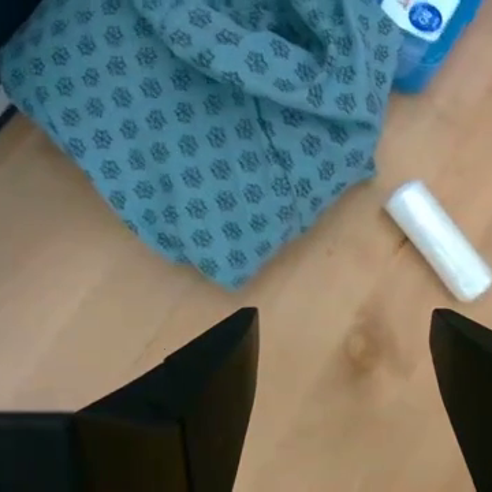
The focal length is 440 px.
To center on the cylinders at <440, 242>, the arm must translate right.
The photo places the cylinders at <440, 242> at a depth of 27.3 cm.
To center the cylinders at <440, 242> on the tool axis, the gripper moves 7.6 cm right and 3.3 cm down.
